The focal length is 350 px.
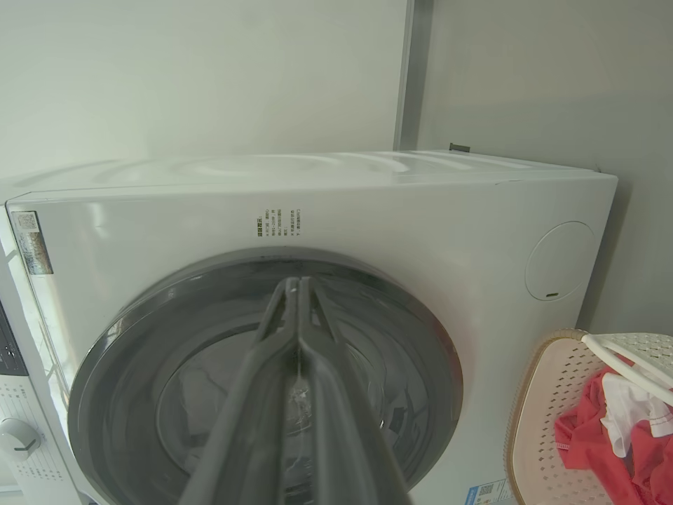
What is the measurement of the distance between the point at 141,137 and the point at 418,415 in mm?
864

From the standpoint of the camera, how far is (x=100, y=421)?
0.383 m

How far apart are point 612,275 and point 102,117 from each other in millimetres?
1059

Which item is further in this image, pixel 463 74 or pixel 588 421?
pixel 463 74

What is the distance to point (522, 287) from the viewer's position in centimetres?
48.6

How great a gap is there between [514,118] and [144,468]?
85.1 cm

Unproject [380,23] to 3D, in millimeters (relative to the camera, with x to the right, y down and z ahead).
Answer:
(107, -561, 889)

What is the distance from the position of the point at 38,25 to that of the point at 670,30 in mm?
1105

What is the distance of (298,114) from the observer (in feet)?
2.977

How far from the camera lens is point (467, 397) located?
52.4cm

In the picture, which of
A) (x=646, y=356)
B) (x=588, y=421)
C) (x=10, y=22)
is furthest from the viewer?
(x=10, y=22)

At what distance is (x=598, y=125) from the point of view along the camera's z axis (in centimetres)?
52.0

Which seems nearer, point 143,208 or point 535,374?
point 143,208

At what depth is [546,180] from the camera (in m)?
0.449

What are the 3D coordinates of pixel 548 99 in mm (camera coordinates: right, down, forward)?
(354, -255, 608)

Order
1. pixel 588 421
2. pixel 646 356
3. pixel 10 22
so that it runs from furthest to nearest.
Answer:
pixel 10 22 → pixel 588 421 → pixel 646 356

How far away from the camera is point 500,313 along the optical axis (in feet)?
1.608

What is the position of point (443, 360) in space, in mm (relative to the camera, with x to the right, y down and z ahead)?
(141, 143, 451)

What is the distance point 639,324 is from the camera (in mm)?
467

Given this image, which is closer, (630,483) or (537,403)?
(630,483)

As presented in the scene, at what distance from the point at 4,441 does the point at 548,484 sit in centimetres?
77.6

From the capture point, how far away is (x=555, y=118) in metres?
0.594

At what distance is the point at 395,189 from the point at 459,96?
0.583m
